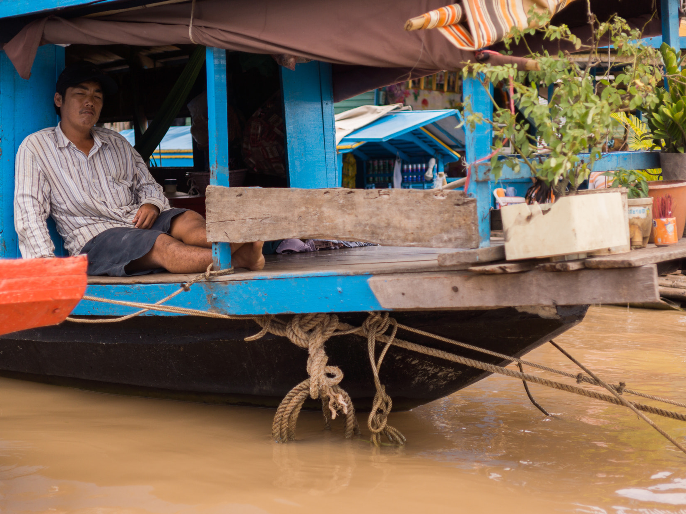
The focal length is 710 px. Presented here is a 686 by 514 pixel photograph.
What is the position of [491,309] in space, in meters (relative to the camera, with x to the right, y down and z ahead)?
(0.61, 0.22, 2.94)

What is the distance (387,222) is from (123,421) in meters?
1.87

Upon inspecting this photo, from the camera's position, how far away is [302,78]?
15.1 ft

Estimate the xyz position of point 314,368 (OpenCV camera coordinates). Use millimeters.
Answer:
(-120, 466, 2964)

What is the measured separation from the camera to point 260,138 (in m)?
4.79

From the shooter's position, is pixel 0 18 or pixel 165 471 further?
pixel 0 18

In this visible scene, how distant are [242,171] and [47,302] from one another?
245 centimetres

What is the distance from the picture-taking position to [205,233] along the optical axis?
3.61 meters

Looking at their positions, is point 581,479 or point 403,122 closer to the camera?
point 581,479

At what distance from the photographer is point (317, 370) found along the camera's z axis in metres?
2.96

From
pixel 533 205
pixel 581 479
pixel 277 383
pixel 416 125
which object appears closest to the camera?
pixel 533 205

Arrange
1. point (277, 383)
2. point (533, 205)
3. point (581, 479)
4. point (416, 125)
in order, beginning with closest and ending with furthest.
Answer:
point (533, 205), point (581, 479), point (277, 383), point (416, 125)

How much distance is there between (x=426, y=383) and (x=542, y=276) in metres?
1.14

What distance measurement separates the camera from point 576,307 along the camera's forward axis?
2.68m

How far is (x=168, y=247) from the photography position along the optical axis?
3.47 metres

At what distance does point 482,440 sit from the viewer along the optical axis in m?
3.41

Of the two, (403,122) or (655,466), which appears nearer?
(655,466)

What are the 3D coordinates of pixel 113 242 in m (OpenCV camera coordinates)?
(-1.19, -0.08, 3.63)

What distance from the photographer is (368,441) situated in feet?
10.8

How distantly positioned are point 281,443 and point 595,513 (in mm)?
1362

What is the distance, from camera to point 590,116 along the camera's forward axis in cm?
235

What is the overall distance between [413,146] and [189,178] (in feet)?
22.8

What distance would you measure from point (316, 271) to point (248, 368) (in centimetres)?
87
